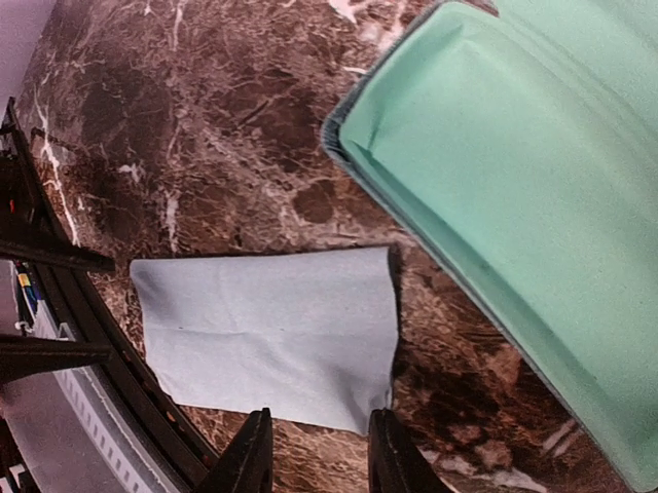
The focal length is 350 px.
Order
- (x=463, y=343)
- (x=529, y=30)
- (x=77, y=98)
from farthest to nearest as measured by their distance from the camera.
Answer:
(x=77, y=98) > (x=463, y=343) > (x=529, y=30)

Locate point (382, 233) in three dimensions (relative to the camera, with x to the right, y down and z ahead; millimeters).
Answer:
(21, -4, 114)

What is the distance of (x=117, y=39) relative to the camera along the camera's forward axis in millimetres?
197

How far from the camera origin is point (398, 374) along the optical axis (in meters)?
0.112

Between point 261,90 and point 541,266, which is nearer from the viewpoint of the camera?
point 541,266

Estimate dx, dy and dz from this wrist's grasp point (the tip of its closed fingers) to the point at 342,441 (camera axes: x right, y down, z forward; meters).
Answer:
(0.009, 0.022, 0.027)

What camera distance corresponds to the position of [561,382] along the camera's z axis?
0.252 ft

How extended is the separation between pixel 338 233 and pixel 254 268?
0.036m

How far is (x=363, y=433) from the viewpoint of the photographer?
11.7 centimetres

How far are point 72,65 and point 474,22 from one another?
0.324m

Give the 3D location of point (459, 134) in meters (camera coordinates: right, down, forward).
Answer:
(0.043, -0.035, 0.100)

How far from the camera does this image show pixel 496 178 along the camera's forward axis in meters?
0.095

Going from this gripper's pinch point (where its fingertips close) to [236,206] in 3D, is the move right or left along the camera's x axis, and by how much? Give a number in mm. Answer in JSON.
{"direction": "left", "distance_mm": 34}

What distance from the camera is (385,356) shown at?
0.371 ft

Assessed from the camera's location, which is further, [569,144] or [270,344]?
[270,344]

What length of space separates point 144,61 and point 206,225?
0.403 feet

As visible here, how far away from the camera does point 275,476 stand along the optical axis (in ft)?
0.445

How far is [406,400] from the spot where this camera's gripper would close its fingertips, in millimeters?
34

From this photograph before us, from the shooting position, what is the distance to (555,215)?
0.087m

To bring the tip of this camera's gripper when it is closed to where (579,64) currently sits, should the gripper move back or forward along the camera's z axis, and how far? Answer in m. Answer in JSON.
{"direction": "back", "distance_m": 0.026}

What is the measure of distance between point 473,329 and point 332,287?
1.92 inches

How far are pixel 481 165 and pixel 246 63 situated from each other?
10.9cm

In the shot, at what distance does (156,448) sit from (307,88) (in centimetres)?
21.3

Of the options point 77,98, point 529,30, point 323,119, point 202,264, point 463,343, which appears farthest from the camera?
point 77,98

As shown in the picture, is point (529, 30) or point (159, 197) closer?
point (529, 30)

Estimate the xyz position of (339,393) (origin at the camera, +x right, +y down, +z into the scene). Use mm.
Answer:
(7, 53, 120)

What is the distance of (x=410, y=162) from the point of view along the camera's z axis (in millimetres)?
107
